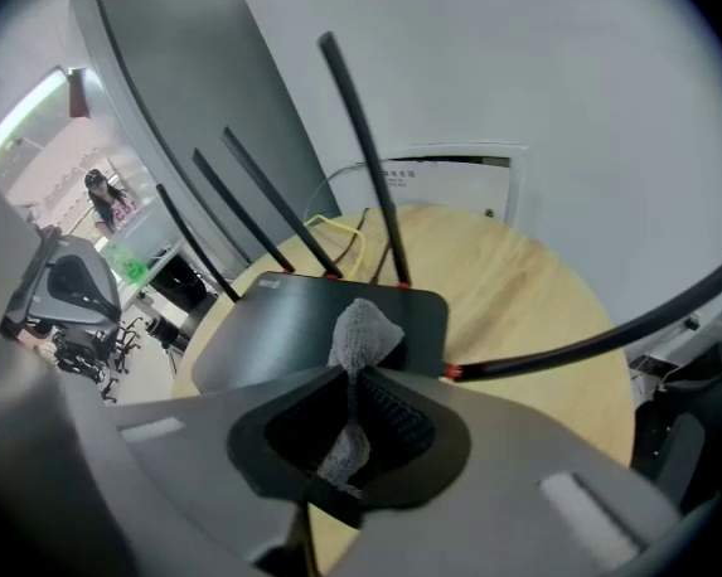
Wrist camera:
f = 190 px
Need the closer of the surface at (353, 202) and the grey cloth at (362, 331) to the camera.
It's the grey cloth at (362, 331).
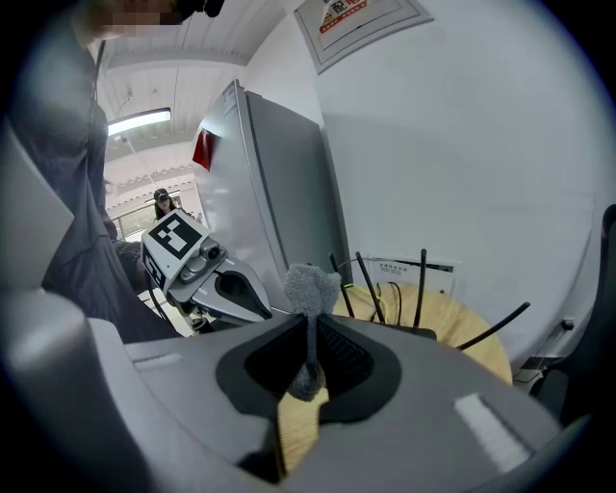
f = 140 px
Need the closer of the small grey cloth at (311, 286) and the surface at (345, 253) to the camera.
It's the small grey cloth at (311, 286).
